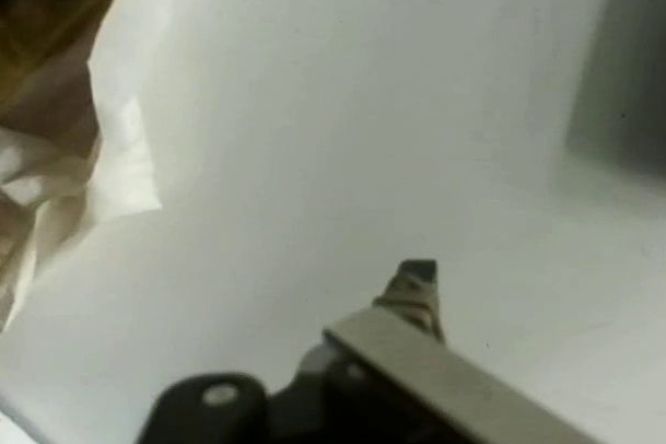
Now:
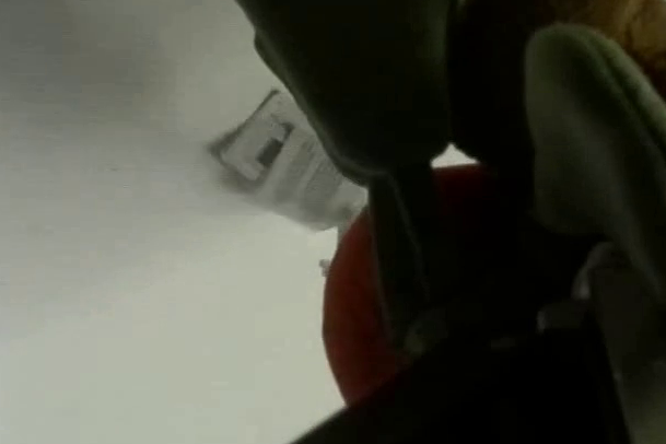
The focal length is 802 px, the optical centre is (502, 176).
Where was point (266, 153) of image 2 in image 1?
hidden
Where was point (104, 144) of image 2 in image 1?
hidden
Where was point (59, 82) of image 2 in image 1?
[304, 366]
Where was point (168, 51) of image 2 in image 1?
hidden
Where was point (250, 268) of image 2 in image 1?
out of view
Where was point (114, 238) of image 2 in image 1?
out of view
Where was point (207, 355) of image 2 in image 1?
out of view
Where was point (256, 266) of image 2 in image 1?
out of view
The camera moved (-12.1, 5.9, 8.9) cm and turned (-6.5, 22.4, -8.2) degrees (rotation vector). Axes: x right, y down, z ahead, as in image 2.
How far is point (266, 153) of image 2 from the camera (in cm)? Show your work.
Match in image 1: hidden, so can't triangulate
Depth ≈ 28.5 cm
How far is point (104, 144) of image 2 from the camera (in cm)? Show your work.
Match in image 1: hidden, so can't triangulate
Depth ≈ 27.6 cm
